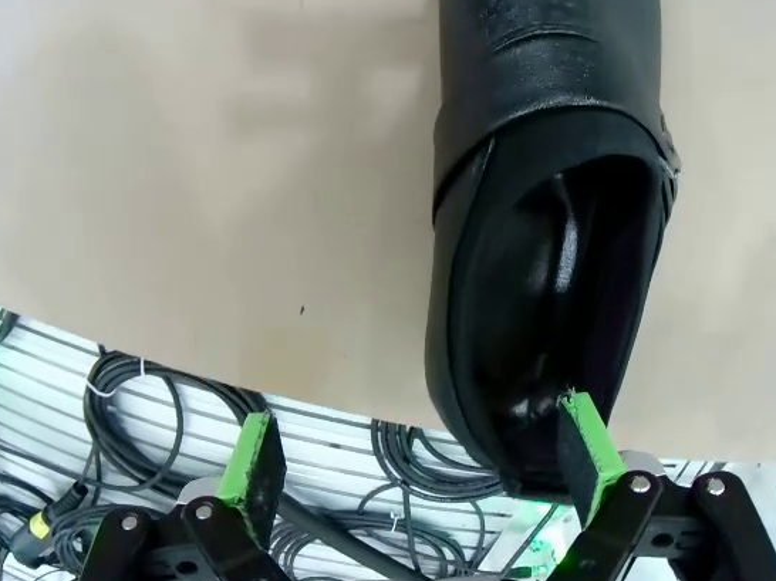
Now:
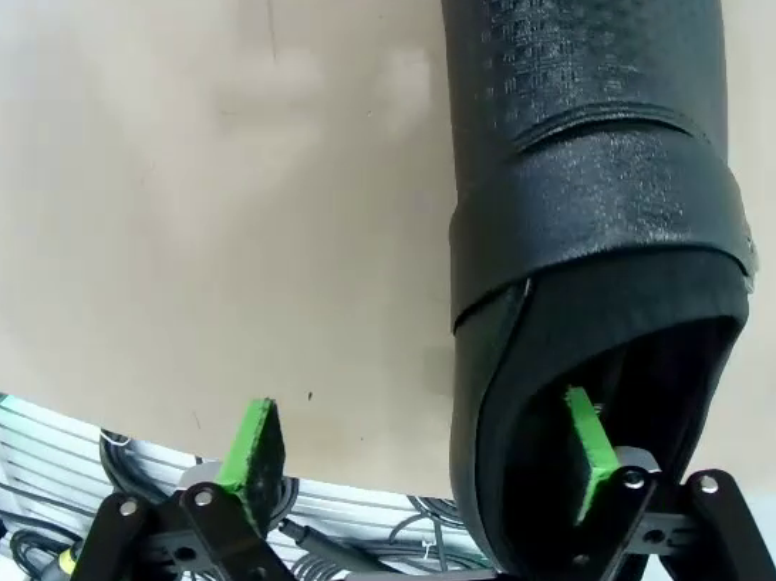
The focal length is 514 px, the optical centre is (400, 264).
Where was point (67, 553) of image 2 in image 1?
[38, 516]
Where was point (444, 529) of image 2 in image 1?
[412, 500]
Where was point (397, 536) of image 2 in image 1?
[366, 506]
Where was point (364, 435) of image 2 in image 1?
[345, 353]
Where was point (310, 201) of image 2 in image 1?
[315, 128]
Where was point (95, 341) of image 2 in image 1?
[108, 254]
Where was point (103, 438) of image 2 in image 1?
[88, 388]
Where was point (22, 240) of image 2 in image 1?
[53, 157]
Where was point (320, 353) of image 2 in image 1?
[312, 267]
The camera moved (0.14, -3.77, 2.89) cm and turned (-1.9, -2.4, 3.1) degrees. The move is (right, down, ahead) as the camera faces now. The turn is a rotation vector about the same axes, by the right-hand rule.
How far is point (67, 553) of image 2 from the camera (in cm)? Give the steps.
Match in image 1: (38, 516)
Lens distortion: too large to triangulate
Depth by eye ~ 44.0 cm
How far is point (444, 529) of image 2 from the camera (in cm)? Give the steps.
Match in image 1: (412, 500)
Lens distortion: too large to triangulate
Depth by eye ~ 44.4 cm
